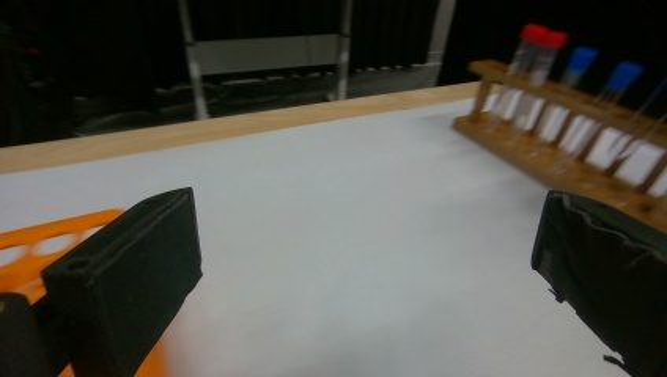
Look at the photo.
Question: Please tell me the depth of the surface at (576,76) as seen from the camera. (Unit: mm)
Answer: Around 308mm.

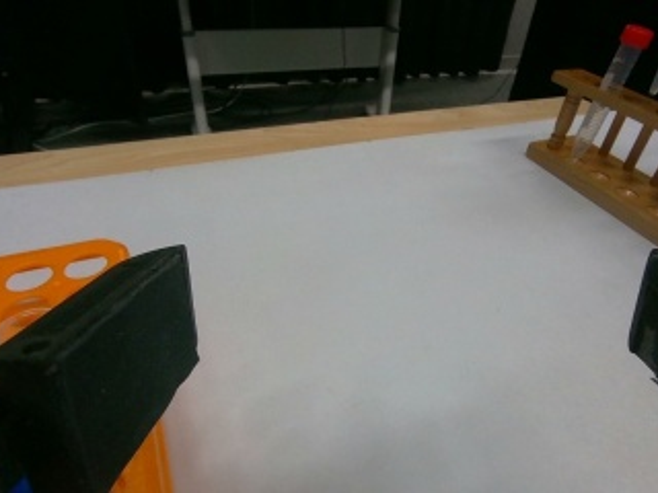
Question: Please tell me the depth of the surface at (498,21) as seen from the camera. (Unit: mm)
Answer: Around 2344mm.

